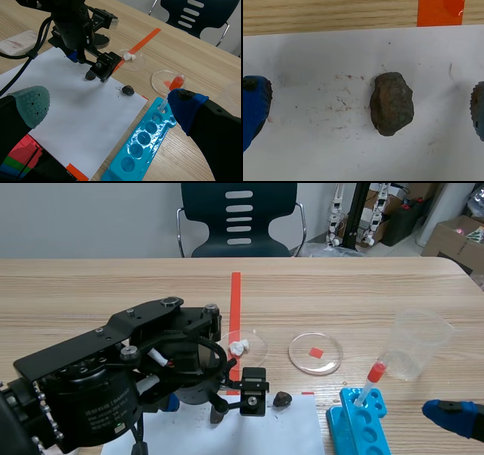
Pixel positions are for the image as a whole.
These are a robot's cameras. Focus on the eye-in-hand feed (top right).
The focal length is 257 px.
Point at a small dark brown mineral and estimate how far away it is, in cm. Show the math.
Position in the image: (392, 103)
Edges: (389, 72), (393, 134)
Span in pixels = √((393 - 389)² + (134 - 72)²) = 62 px
Actual span ≈ 3.0 cm
Distance from the camera = focal length · actual span / span in pixels = 257 · 3.0 / 62 = 12.4 cm
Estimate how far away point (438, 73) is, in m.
0.13
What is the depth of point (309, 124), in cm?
13.9
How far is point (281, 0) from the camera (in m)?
0.12
